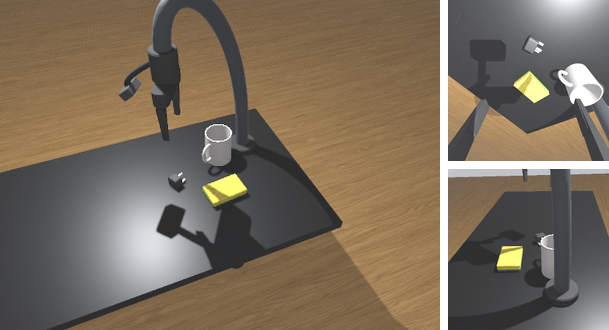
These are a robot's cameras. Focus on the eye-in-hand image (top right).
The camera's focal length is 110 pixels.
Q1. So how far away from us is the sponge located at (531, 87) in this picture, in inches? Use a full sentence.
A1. From the lens, the sponge located at (531, 87) is about 14.2 in away.

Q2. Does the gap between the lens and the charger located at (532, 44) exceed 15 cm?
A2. Yes.

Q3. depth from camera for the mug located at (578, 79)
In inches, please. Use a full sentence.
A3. The mug located at (578, 79) is at a depth of 10.4 in.

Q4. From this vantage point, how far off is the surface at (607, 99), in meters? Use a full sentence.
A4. From the lens, the surface at (607, 99) is about 0.402 m away.

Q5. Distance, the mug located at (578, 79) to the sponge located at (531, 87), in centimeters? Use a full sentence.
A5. The sponge located at (531, 87) lies at a distance from the mug located at (578, 79) of about 15.4 cm.

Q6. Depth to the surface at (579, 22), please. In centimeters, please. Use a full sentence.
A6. The camera sees the surface at (579, 22) at a depth of 26.8 cm.

